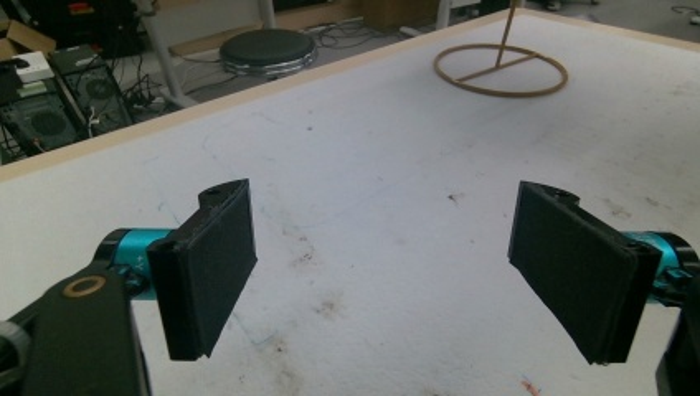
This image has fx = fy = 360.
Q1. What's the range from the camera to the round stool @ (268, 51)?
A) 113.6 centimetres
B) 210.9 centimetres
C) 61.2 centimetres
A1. A

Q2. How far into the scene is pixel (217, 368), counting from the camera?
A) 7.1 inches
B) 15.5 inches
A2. A

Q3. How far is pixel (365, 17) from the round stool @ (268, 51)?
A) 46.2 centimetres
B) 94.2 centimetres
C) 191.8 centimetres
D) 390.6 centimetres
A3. C

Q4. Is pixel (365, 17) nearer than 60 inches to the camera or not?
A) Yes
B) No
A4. B

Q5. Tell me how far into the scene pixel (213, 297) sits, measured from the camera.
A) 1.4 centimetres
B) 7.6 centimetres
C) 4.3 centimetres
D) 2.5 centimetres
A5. B

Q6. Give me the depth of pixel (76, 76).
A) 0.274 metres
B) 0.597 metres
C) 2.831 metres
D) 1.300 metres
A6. D

